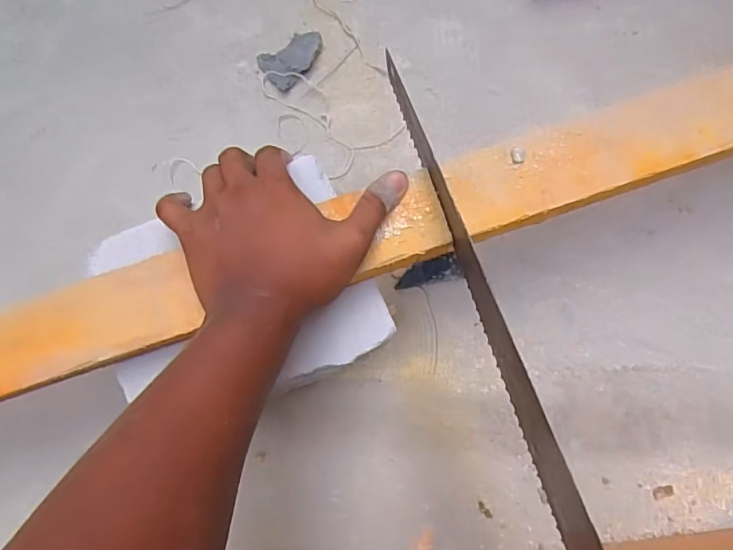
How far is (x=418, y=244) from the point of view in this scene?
350mm

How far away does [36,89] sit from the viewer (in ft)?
1.627

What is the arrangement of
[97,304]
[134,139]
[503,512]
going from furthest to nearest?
[134,139] > [503,512] > [97,304]

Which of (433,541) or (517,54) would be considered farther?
(517,54)

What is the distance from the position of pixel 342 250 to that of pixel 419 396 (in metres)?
0.210

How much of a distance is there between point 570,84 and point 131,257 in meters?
0.424

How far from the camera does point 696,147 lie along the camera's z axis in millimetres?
358

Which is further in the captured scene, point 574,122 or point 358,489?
point 358,489

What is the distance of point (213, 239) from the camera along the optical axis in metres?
0.320

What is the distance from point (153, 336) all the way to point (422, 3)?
1.335 feet

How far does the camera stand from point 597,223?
1.599 ft

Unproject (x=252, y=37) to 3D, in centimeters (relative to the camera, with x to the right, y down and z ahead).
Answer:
(-11.2, -23.5, 51.5)

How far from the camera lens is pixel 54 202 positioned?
0.486 meters

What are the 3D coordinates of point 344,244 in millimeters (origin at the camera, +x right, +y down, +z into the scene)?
(-13, -19, 317)

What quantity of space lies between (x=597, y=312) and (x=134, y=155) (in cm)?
46.1

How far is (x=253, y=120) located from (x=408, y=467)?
13.92 inches

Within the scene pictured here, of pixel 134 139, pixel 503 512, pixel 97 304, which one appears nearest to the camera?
pixel 97 304

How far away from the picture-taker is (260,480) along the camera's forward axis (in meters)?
0.434

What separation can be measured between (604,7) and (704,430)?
41.1 cm

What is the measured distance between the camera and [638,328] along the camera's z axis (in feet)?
1.558

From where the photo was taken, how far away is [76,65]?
0.498m

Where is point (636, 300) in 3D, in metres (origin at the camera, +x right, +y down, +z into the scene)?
(0.248, 0.024, 0.480)

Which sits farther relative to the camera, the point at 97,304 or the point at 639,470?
the point at 639,470
